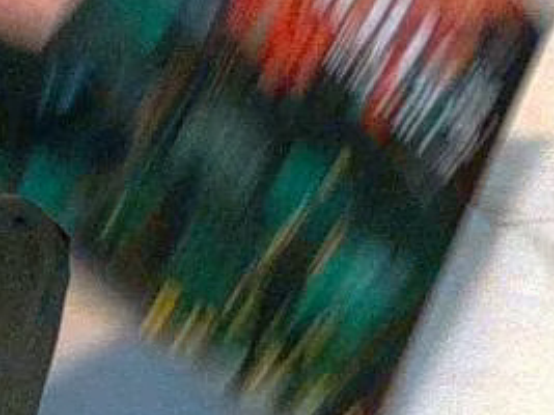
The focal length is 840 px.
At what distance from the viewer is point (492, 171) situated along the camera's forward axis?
0.365m

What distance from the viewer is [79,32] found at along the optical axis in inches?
8.80

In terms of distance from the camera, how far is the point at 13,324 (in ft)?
0.279

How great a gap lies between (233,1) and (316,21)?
1.08 inches

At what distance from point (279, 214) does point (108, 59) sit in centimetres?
6.6

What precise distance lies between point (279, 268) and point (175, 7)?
81 mm

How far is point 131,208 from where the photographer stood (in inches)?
8.90

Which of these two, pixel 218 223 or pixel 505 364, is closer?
pixel 218 223

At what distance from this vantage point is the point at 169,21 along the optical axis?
237mm

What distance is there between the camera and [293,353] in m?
0.246

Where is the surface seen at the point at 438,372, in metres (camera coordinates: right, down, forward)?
(0.053, 0.054, 0.282)

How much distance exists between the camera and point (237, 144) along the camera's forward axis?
24.4 cm

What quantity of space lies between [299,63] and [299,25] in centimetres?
1.2

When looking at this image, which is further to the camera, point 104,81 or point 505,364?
point 505,364

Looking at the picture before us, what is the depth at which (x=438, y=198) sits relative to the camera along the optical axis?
0.270 m

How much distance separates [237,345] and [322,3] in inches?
4.26

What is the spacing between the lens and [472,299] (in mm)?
306

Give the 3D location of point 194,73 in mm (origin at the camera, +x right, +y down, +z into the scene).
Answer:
(-24, -38, 238)

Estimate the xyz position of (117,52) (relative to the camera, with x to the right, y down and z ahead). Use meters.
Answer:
(-0.044, -0.042, 0.226)

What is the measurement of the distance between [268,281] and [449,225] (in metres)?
0.065
